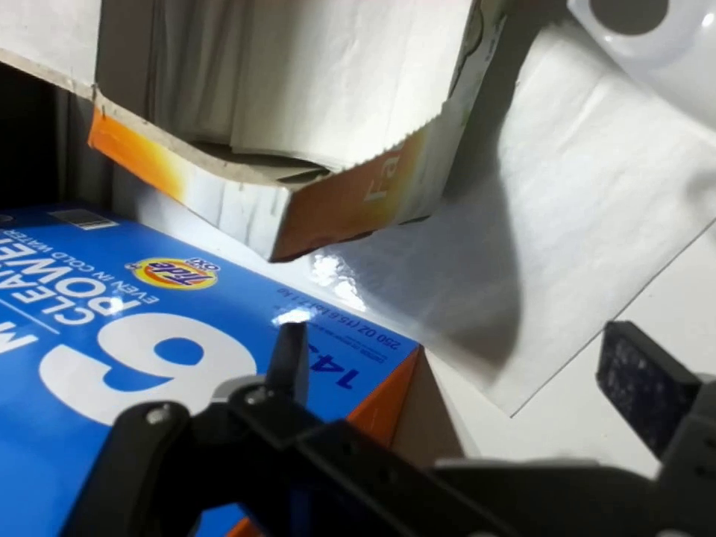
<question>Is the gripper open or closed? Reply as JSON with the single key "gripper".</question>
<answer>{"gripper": "open"}</answer>
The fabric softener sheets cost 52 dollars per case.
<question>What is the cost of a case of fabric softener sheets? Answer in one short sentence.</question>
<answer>A case costs 52 dollars.</answer>
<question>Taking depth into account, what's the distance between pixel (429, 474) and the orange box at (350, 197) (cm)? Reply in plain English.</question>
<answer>About 13.3 cm, straight-line.</answer>
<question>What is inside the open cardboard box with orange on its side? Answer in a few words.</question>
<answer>Thin white sheets.</answer>
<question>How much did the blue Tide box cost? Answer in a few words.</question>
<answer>Can't tell from the photo.</answer>
